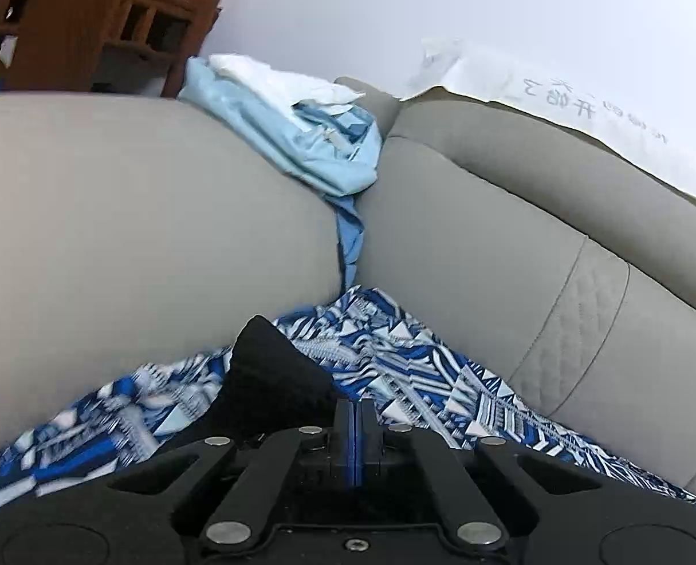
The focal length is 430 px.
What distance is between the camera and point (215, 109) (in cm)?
47.1

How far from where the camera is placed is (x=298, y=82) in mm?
650

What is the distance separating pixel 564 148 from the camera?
0.505 metres

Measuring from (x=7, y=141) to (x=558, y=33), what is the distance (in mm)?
855

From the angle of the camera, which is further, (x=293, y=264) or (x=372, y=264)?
(x=372, y=264)

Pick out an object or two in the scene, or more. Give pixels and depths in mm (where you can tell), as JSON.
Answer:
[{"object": "light blue garment", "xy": [313, 134], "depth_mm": 553}, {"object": "patterned cloth", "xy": [416, 369], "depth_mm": 447}, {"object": "grey sofa backrest", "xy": [617, 266], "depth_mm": 480}, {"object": "black pants", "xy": [273, 375]}]

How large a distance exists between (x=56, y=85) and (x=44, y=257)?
343mm

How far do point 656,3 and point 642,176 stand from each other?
1.457 feet

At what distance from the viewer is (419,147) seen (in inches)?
22.90

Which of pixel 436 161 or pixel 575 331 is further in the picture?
pixel 436 161

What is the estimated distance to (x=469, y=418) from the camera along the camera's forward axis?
38.6 centimetres

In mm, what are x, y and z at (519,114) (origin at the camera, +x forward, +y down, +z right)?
(527, -237, 236)

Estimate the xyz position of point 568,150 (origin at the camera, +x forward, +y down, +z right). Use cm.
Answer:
(50.3, -18.3, 29.6)

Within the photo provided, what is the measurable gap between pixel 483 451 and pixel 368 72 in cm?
90.4

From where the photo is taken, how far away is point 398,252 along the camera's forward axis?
0.555 metres

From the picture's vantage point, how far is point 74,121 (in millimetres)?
290

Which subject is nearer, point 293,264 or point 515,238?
point 293,264

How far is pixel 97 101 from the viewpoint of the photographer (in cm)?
33.8
